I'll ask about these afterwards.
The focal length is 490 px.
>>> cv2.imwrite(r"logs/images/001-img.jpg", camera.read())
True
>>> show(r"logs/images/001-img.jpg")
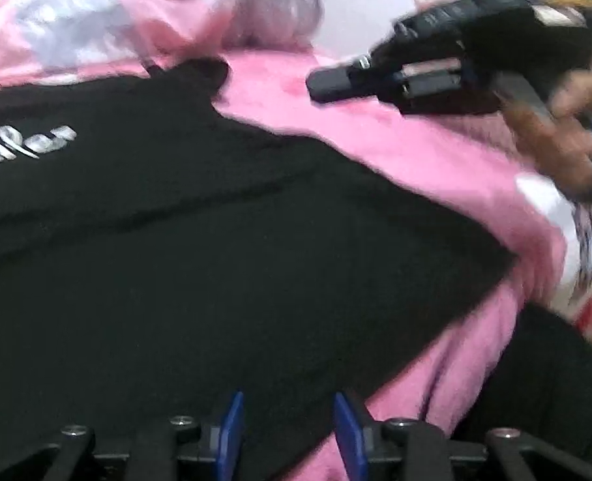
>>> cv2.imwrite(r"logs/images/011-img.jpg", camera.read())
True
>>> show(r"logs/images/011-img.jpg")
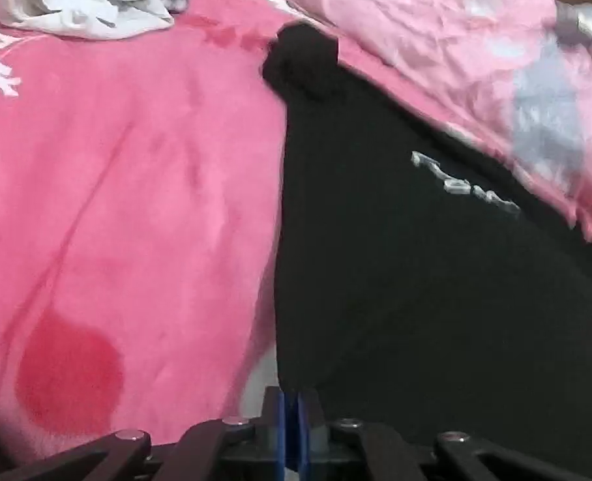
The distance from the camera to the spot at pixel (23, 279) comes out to 0.17 m.
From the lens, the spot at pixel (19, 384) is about 0.15 m away.
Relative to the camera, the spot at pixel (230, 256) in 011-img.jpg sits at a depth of 0.24 m.
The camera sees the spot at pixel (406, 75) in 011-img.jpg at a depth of 0.70 m.
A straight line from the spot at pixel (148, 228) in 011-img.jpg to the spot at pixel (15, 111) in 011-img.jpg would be 0.11 m long.
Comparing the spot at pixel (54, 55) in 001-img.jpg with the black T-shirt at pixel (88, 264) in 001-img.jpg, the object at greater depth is the spot at pixel (54, 55) in 001-img.jpg.
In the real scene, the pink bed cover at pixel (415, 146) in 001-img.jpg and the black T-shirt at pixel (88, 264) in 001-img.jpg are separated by 0.34 m, point to point.
